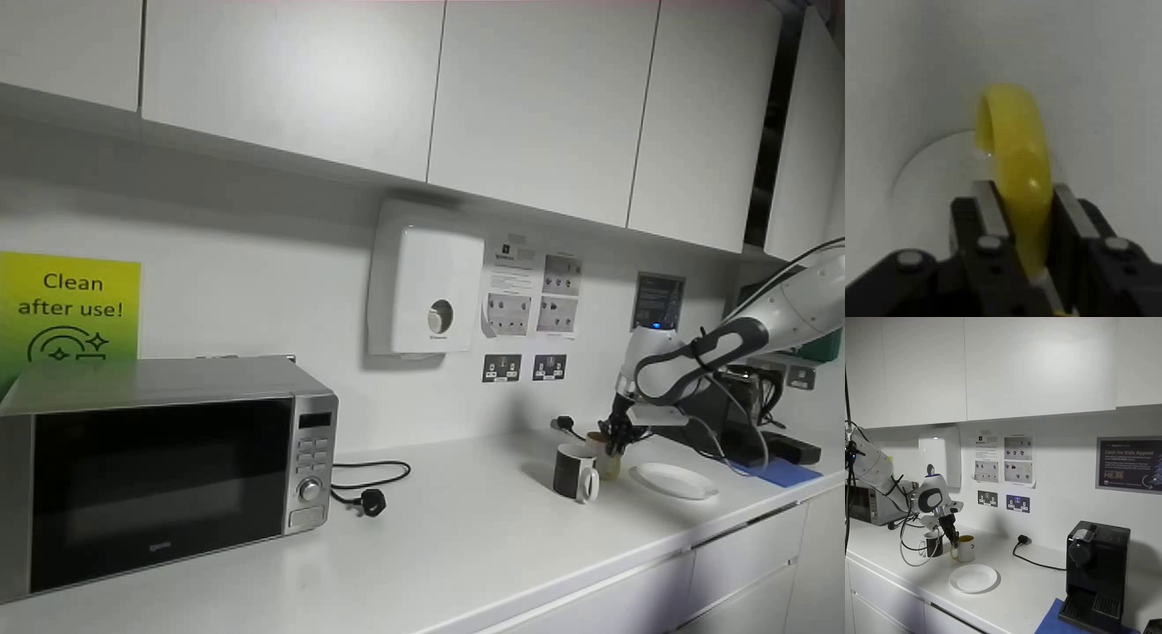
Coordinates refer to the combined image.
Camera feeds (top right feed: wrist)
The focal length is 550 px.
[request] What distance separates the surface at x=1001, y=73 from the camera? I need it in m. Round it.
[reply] approximately 0.23 m
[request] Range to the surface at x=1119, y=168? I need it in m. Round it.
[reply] approximately 0.26 m
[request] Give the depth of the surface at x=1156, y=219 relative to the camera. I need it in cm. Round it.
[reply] approximately 28 cm
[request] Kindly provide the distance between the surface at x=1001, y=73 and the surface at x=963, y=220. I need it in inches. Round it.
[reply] approximately 4 in
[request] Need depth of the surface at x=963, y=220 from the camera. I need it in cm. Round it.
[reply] approximately 15 cm
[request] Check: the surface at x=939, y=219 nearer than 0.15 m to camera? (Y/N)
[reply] N
